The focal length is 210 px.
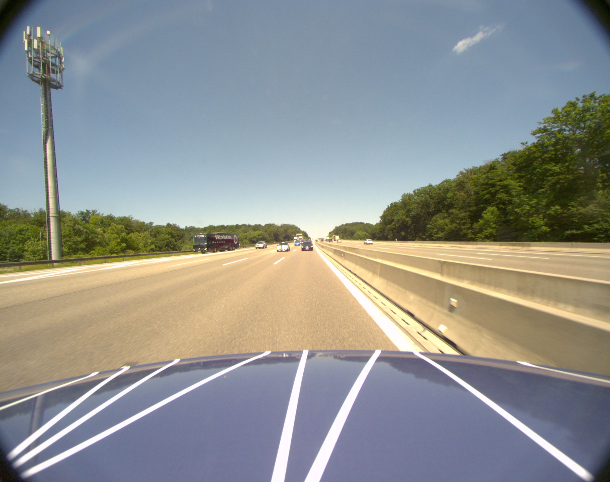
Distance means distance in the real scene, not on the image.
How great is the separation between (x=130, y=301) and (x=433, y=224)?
81.8 metres

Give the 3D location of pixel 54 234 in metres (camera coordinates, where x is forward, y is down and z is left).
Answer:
(39.38, -1.70, 46.17)

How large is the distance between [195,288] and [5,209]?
381 feet

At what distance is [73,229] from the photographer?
1899 inches

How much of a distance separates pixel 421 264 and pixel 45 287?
15042 mm

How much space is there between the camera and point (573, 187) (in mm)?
37463

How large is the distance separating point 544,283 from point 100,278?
19161 mm

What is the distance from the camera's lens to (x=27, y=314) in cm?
534

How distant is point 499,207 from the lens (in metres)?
52.6

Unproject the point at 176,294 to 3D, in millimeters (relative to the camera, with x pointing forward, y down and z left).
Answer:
(7132, 1694, 4317)

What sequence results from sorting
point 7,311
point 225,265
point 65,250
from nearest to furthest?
1. point 7,311
2. point 225,265
3. point 65,250

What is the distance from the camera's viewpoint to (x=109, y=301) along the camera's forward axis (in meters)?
6.39

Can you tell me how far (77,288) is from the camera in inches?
331

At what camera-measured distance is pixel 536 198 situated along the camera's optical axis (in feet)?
129

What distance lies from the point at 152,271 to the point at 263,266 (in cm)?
664

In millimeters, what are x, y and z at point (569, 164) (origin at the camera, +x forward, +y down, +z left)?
(35236, -13031, -43333)

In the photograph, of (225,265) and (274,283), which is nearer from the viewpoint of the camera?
(274,283)

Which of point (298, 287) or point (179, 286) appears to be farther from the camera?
point (179, 286)

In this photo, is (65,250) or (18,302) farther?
(65,250)

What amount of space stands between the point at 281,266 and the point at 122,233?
229ft

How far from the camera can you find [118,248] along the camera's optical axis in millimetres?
57238

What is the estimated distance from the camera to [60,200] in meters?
40.3

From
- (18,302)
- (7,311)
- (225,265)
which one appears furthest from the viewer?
(225,265)
